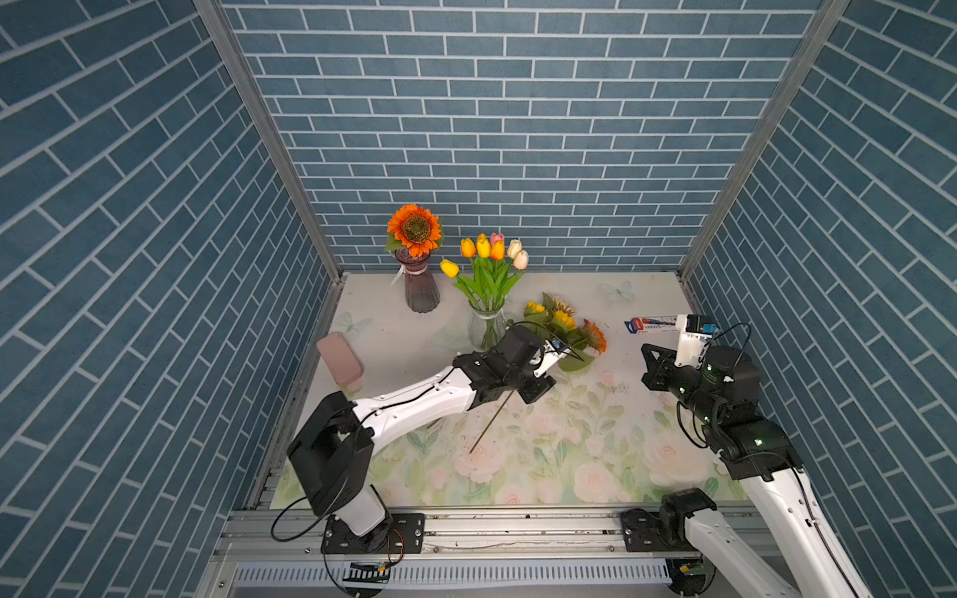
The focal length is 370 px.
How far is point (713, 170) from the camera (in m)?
0.992
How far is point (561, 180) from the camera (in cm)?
100.6
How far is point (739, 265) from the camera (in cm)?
100.3
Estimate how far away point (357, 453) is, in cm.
41.7
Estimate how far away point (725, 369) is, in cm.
50.6
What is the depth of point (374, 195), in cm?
104.4
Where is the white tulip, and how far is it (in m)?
(514, 247), 0.865 m
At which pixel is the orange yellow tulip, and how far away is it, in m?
(483, 245), 0.862 m
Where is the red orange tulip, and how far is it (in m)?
(496, 248), 0.844 m
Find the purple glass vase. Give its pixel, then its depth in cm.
(421, 294), 108.0 cm
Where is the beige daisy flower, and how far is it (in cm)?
(558, 304), 106.7 cm
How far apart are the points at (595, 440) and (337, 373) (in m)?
0.688
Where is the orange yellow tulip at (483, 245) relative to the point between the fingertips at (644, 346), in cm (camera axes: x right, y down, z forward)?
-32.3, -22.2, 13.6
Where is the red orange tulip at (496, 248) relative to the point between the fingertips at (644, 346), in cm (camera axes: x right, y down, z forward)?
-29.3, -21.1, 11.8
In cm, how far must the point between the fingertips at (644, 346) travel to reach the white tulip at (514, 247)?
36.0
